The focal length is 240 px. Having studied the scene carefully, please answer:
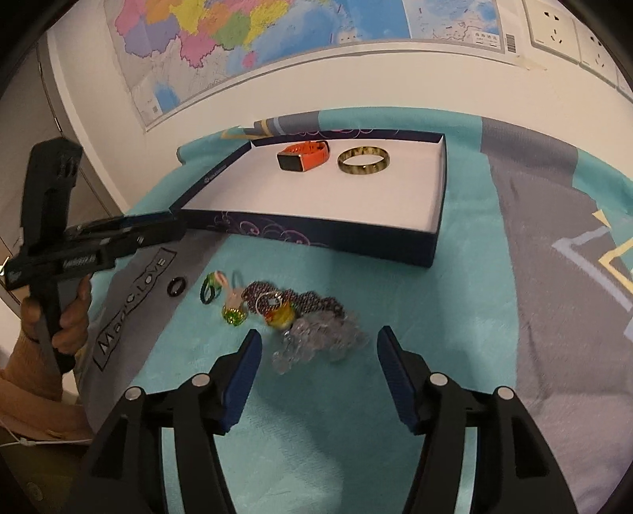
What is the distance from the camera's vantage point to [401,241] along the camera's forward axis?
147 mm

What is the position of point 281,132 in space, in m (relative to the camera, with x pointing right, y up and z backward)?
(-0.068, 0.257, -0.385)

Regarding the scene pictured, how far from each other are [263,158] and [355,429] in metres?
0.362

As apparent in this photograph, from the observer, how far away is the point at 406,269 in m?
0.159

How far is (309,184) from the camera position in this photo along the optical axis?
257mm

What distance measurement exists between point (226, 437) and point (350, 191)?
0.232 metres

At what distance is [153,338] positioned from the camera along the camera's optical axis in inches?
6.79

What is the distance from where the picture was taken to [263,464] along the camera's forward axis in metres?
0.099

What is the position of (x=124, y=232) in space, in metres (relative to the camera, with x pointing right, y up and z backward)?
(-0.137, 0.029, -0.129)

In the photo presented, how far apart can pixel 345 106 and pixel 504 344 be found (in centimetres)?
38.2

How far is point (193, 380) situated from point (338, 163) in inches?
10.20

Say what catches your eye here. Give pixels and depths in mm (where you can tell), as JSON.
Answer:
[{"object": "clear bead bracelet", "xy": [321, 340]}, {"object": "small black ring", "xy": [176, 286]}, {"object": "dark bead bracelet", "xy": [301, 301]}, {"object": "dark shallow tray", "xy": [325, 233], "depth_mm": 174}, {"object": "map", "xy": [245, 44]}, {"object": "green ring", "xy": [209, 288]}]

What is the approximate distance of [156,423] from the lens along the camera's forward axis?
5.7 cm

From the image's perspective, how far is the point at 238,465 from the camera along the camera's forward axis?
0.326 feet

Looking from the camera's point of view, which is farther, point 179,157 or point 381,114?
point 179,157

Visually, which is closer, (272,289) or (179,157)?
(272,289)

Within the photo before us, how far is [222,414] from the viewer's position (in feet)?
0.205

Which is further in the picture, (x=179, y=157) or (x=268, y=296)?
(x=179, y=157)
